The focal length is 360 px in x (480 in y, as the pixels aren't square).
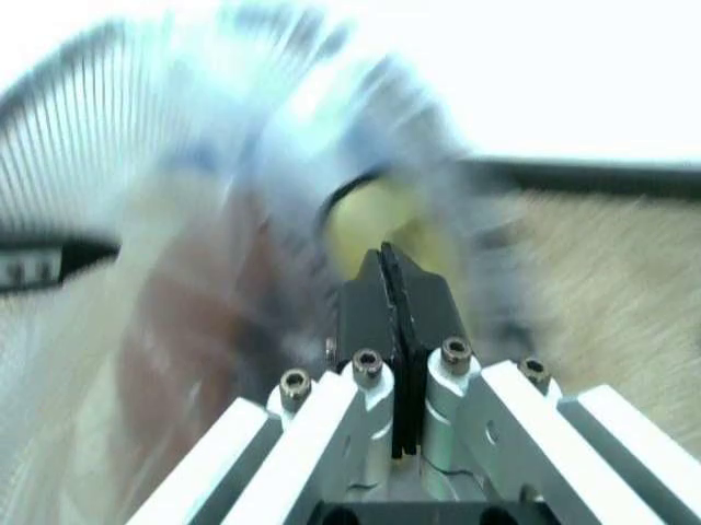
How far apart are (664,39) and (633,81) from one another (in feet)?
0.118

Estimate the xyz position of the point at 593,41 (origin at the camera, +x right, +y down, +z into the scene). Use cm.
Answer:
(23.8, -16.2, 34.0)

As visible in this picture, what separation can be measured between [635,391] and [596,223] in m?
0.159

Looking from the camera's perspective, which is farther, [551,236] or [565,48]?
[551,236]

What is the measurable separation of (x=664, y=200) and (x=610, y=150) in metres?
0.097

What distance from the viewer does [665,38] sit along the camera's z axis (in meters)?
0.325

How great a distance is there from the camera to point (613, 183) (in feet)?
1.449

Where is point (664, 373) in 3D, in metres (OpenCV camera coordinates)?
(0.341, 0.088, 0.377)

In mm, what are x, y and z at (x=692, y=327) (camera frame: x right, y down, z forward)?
(383, 53, 389)

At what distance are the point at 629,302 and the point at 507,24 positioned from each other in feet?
0.914

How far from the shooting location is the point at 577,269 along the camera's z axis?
43.3cm

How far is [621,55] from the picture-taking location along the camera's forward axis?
0.342 metres

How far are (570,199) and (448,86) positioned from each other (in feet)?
0.682

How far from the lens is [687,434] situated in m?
0.355

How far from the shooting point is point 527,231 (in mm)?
462

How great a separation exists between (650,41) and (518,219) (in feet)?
0.617

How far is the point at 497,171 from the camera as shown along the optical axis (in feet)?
1.542

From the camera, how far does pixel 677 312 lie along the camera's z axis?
0.397m

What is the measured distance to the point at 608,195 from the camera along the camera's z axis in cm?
45.4

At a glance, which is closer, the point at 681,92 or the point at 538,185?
the point at 681,92
